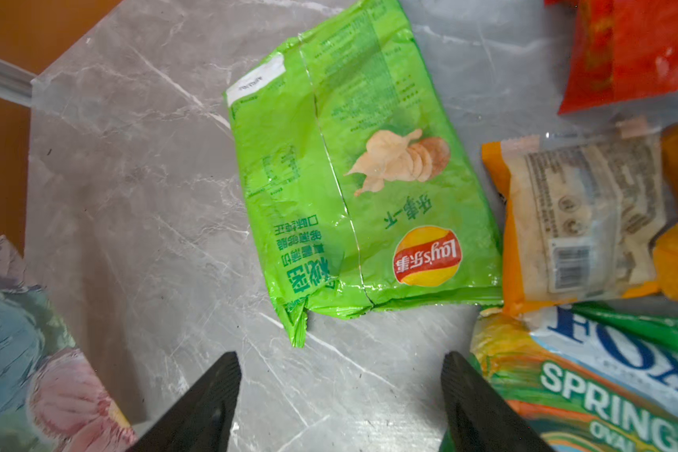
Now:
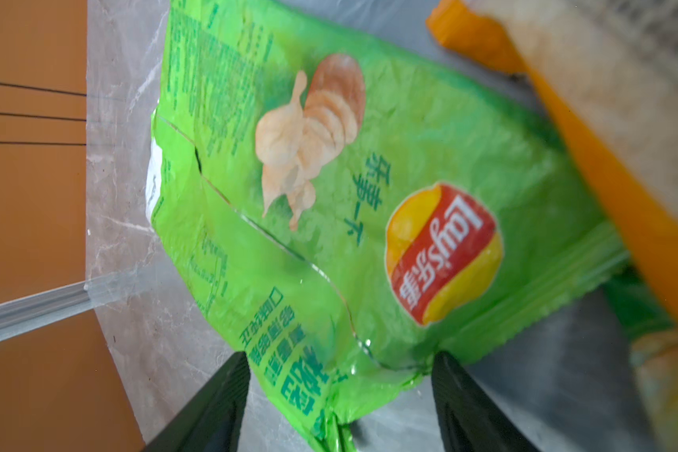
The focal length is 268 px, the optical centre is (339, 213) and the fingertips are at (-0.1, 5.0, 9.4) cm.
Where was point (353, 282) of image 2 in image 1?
[370, 243]
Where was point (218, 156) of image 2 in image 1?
[339, 122]
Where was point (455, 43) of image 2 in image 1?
[488, 163]
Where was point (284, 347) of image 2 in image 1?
[307, 249]
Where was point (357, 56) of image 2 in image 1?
[451, 149]
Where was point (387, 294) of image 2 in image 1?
[389, 259]
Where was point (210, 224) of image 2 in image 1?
[301, 151]
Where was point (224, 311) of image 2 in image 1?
[268, 204]
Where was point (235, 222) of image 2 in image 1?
[325, 165]
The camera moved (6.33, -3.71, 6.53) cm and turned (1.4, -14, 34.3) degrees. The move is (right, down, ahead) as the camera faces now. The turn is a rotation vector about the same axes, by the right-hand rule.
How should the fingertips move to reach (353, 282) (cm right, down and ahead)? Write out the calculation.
Same point in image 1: (370, 243)
Lens distortion: small
Corrected for the turn = (370, 243) rotated by (-1.4, 14, -34.3) degrees = (451, 207)
Shift in x = 451 - 353 = 98 px
Pixels from centre = 451 - 339 = 112 px
Depth = (focal length × move right - pixels from centre × move ahead) / shift = (268 × 6.33 - 112 × 6.53) / 98 = (1696.44 - 731.36) / 98 = 965.08 / 98 = 9.8 cm
Right of the camera = (x - centre x) × depth / focal length = (353 - 339) × 9.8 / 268 = 0.5 cm
Down from the camera = (y - centre y) × depth / focal length = (282 - 213) × 9.8 / 268 = 2.5 cm
Offset = (right, down, depth) - fingertips = (0.5, 2.5, 9.8) - (-0.1, 5.0, 9.4) = (0.6, -2.5, 0.4) cm
Would closing now pinch that exact spot? no
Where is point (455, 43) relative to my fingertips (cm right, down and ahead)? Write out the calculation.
Same point in image 1: (488, 163)
Lens distortion: small, but non-square pixels can throw off triangulation
Estimated depth ≈ 8.0 cm
Right of the camera ≈ 3.5 cm
Down from the camera ≈ -4.8 cm
Offset = (right, down, depth) - fingertips = (3.5, -4.8, 8.0) - (-0.1, 5.0, 9.4) = (3.6, -9.8, -1.4) cm
Would closing now pinch that exact spot? no
